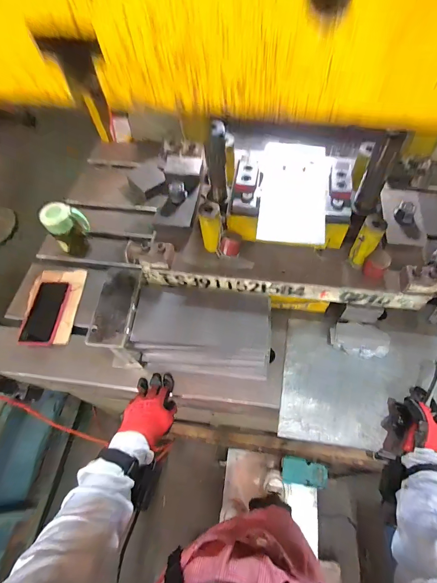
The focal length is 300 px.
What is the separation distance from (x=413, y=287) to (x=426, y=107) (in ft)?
1.414

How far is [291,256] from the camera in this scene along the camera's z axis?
0.600 metres

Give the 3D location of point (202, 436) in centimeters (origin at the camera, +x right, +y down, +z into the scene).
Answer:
(-7.0, 67.2, 130.6)

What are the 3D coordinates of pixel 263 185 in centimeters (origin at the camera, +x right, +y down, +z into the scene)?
(9.1, -19.9, 60.2)

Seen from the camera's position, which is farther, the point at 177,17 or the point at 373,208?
the point at 373,208

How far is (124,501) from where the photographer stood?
1.322ft

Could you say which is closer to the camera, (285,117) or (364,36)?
(364,36)

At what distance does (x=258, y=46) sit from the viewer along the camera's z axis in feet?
0.598

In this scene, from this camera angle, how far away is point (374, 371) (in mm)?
591

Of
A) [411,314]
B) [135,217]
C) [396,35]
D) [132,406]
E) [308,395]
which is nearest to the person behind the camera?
[396,35]

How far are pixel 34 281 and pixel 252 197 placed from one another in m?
0.579

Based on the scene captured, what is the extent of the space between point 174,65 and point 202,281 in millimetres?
445

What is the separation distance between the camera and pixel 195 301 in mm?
591

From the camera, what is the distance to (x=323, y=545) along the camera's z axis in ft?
3.588

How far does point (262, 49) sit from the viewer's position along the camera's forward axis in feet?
0.600

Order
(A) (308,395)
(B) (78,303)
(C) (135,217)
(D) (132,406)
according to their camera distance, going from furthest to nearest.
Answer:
(C) (135,217)
(B) (78,303)
(A) (308,395)
(D) (132,406)

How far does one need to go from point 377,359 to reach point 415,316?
157mm

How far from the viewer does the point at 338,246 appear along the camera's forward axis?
59.7 cm

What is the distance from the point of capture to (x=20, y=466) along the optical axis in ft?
4.121

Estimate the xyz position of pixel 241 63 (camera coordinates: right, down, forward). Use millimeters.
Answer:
(15, -131, 191)

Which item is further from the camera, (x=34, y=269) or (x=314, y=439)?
(x=34, y=269)

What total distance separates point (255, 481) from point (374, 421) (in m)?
0.893

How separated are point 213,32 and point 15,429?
155.6 cm
